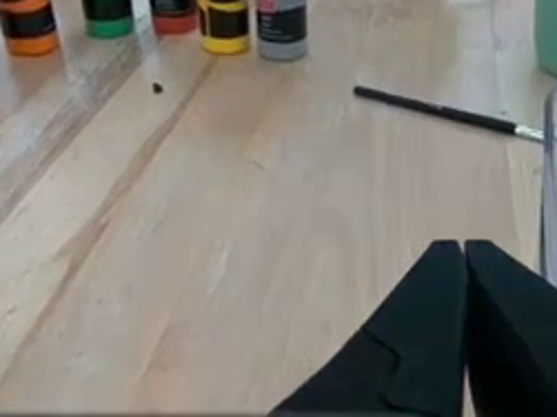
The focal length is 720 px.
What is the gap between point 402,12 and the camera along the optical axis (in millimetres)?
557

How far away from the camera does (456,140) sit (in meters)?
0.400

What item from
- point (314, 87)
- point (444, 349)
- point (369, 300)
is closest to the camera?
point (444, 349)

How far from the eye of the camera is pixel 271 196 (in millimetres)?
365

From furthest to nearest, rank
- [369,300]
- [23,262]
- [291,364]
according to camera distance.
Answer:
1. [23,262]
2. [369,300]
3. [291,364]

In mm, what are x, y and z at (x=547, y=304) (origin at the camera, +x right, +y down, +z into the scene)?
(30, 11, 78)

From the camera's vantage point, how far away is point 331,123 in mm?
420

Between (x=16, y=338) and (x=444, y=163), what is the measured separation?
220mm

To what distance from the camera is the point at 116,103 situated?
1.466ft

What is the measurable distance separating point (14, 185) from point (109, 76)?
0.121 meters

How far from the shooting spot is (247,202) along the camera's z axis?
361 mm

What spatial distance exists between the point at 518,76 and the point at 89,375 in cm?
32.7

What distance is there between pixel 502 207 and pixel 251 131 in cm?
14.9

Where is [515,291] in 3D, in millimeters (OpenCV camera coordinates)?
(28, 10, 83)

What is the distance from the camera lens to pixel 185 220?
1.153ft

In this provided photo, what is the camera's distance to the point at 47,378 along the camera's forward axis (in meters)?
0.280

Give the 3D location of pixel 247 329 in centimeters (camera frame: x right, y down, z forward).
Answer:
(-1.1, 4.7, 29.4)

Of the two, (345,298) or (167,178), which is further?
(167,178)

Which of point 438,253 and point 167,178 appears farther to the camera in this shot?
point 167,178

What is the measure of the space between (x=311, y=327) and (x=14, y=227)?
0.152 meters

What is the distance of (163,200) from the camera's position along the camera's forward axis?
36.6cm

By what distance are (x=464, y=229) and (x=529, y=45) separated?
9.05 inches

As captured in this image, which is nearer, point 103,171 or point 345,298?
point 345,298
